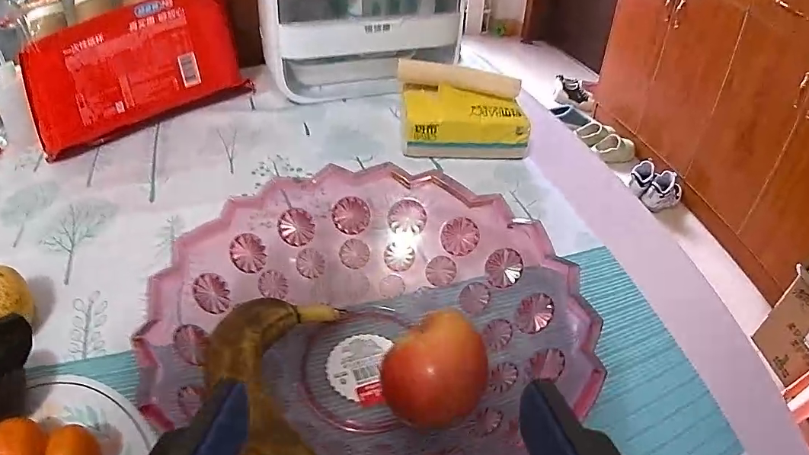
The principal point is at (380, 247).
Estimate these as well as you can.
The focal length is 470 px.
### Where in 3D space is the red apple, relative to the camera? Use the camera axes x right, y down, z forward and give the answer in millimetres.
27, 57, 240

### where is the brown banana relative to the camera? answer as x, y, z in millimetres, using x right, y down, z forward.
-78, 52, 249

